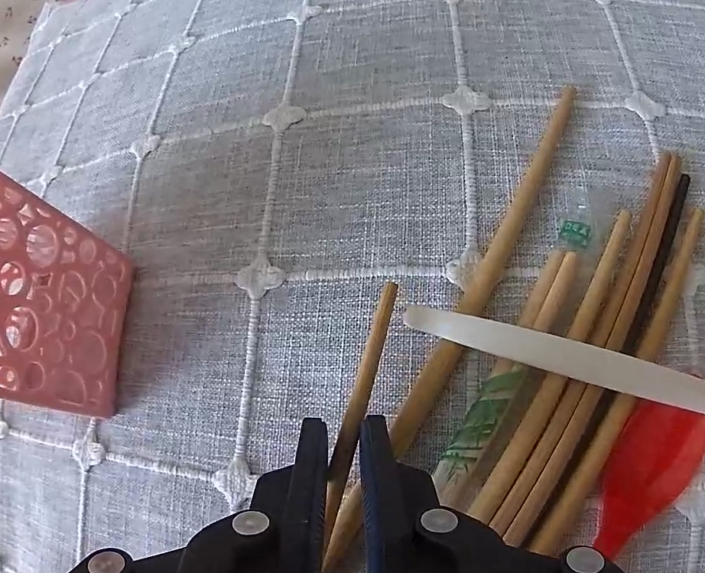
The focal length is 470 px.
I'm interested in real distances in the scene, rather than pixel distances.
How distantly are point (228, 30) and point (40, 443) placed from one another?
221mm

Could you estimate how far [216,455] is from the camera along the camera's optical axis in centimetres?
14.4

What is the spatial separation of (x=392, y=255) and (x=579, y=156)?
0.076 metres

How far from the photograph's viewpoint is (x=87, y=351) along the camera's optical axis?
0.495 ft

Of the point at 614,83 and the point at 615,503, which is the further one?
the point at 614,83

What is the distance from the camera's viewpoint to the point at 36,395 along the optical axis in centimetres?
12.5

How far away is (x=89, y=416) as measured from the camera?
148mm

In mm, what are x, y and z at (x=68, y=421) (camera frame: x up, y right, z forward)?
(-55, -119, 166)

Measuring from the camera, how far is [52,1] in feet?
1.070

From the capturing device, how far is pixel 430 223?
0.153 m

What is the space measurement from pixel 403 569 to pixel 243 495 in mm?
85

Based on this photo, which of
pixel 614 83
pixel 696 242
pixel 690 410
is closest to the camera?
pixel 690 410

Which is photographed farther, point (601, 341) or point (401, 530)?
point (601, 341)

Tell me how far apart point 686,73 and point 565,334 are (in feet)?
0.431

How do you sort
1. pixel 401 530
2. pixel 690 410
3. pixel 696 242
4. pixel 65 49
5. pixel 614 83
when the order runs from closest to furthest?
pixel 401 530 → pixel 690 410 → pixel 696 242 → pixel 614 83 → pixel 65 49

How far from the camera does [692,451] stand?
0.336 ft

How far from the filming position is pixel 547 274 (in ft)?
0.439

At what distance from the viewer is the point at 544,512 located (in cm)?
11.1

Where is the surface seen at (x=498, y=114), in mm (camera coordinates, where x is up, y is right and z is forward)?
(64, 54, 160)

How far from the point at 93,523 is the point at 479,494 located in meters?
0.143

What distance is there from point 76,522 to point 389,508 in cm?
14.5

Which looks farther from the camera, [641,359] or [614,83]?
[614,83]

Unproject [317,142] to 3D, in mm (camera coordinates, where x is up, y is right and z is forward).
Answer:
(55, -13, 175)
